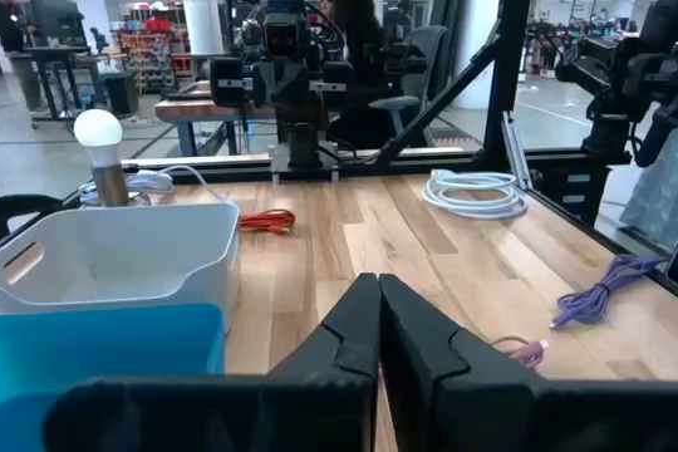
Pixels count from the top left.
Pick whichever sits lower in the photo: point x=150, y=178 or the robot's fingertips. The robot's fingertips
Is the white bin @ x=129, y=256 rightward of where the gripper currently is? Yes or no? No
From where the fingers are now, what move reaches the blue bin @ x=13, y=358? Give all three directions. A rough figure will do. 26 cm to the left, 14 cm down and 15 cm forward
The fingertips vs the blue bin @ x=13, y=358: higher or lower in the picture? Higher
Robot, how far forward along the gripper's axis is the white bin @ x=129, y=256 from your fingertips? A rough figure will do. About 32 cm
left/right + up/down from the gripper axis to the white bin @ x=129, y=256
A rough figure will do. 25 cm to the left and 13 cm down
